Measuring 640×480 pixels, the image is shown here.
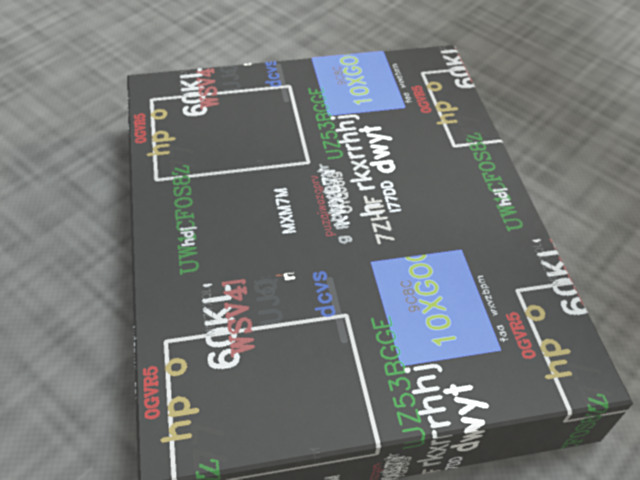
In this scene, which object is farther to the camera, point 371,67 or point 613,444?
point 371,67

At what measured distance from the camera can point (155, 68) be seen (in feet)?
0.901

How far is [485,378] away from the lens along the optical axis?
16.7cm

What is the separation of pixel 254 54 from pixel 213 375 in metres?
0.158

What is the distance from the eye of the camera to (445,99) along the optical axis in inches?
9.08

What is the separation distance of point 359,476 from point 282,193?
8.1 centimetres

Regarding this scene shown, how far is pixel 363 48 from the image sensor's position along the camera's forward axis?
28.6 cm

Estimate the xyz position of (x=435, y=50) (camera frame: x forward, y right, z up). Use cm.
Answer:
(24.7, 4.1, 6.7)

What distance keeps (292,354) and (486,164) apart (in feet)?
0.286

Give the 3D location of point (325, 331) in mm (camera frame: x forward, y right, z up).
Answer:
(174, 1, -23)

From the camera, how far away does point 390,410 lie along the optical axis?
0.162m

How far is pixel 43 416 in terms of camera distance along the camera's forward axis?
184 mm

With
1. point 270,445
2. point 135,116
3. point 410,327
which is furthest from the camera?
point 135,116

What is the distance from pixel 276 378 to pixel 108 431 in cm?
5.0

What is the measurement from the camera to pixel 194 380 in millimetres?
165

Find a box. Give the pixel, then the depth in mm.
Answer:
(345, 278), 185 mm

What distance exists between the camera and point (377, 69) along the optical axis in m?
0.240

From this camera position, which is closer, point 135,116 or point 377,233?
point 377,233
